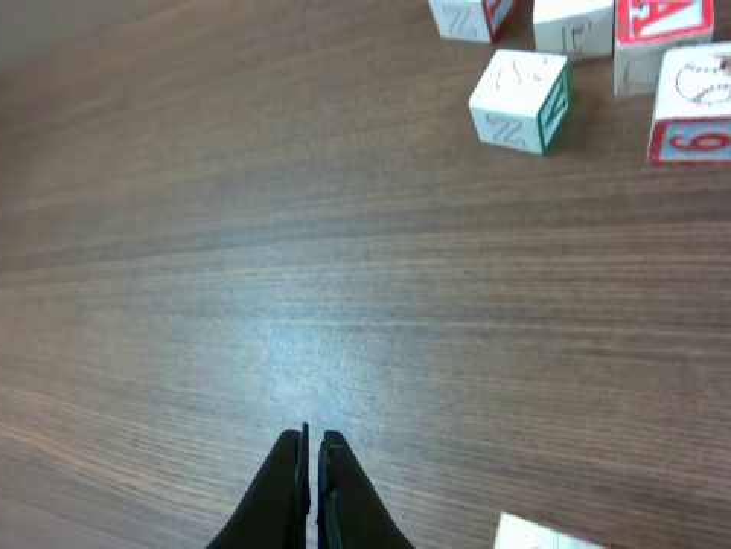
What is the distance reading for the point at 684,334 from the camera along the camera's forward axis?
0.185 m

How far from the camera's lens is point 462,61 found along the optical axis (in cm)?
27.0

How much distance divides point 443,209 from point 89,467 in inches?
9.56

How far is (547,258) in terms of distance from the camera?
0.701 ft

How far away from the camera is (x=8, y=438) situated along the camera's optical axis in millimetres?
304

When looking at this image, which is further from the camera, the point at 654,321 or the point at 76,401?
the point at 76,401

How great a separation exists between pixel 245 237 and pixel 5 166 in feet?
1.121

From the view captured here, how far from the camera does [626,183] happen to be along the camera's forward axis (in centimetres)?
21.3

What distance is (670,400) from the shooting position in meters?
0.179

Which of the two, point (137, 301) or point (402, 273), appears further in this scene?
point (137, 301)

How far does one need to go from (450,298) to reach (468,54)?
0.454ft

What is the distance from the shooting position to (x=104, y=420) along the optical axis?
27.6cm

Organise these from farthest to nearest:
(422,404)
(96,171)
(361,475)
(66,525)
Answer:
(96,171) > (66,525) > (422,404) > (361,475)

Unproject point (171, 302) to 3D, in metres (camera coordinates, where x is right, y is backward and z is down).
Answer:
(-0.118, -0.290, 0.017)

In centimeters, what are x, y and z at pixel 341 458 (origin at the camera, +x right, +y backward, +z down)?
(-0.4, -7.9, 2.9)

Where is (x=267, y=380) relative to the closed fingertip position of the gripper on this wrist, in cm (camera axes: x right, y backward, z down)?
(-3.9, -14.9, 1.8)

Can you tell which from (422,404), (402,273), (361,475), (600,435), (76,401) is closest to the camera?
(361,475)

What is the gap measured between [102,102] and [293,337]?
319mm

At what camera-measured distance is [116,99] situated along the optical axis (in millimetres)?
409

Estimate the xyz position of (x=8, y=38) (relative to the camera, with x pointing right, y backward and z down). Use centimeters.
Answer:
(-38.9, -49.4, -25.7)

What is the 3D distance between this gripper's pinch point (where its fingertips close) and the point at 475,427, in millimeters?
120

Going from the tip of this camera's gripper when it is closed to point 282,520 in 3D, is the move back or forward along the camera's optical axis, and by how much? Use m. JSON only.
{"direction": "back", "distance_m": 0.034}

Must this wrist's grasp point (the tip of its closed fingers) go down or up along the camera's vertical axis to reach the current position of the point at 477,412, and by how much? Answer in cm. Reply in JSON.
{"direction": "down", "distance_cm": 2.0}

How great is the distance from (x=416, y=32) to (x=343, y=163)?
9.1cm

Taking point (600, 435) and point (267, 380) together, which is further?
point (267, 380)

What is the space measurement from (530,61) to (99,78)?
0.398 m

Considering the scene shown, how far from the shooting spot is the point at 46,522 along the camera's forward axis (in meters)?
0.265
